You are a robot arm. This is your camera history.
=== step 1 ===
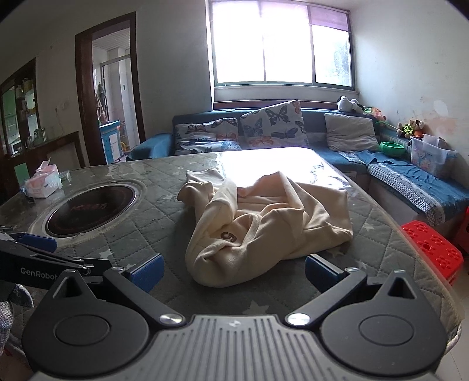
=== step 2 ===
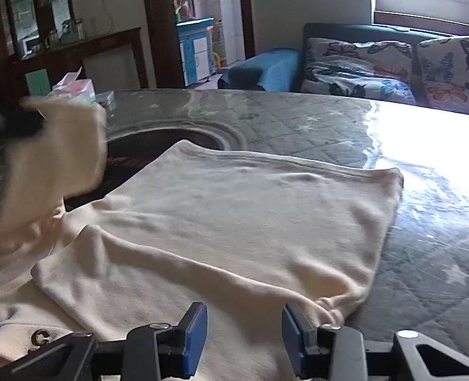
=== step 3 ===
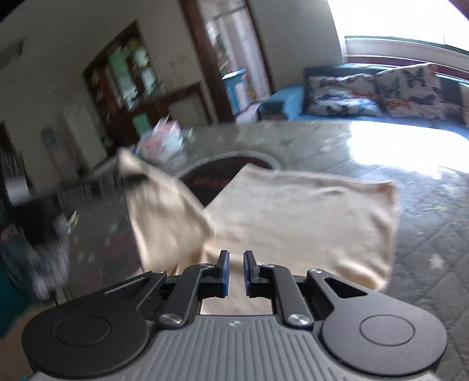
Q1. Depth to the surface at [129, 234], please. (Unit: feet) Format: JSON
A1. {"result_ft": 1.2}

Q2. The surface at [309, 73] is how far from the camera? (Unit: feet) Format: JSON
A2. {"result_ft": 5.5}

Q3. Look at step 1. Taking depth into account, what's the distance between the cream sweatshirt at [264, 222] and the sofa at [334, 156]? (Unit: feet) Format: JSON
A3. {"result_ft": 5.7}

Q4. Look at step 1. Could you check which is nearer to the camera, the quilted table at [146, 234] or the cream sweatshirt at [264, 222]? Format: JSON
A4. {"result": "cream sweatshirt"}

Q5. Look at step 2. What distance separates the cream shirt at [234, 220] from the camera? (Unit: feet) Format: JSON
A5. {"result_ft": 1.0}

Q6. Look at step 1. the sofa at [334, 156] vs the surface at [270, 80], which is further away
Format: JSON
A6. {"result": "surface at [270, 80]"}

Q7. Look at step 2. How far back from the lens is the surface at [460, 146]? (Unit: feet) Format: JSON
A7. {"result_ft": 1.4}

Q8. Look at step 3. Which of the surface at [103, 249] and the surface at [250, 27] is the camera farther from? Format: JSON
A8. {"result": "surface at [250, 27]"}

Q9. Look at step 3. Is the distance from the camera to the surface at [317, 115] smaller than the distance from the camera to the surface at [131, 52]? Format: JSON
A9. {"result": true}

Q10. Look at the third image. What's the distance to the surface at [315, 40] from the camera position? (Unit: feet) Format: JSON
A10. {"result_ft": 5.0}

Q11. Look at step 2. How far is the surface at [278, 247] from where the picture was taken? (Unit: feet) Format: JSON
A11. {"result_ft": 0.9}

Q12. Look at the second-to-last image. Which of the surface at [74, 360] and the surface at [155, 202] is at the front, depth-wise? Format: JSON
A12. {"result": "surface at [74, 360]"}

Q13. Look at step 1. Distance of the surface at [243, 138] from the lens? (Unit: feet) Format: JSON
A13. {"result_ft": 6.7}

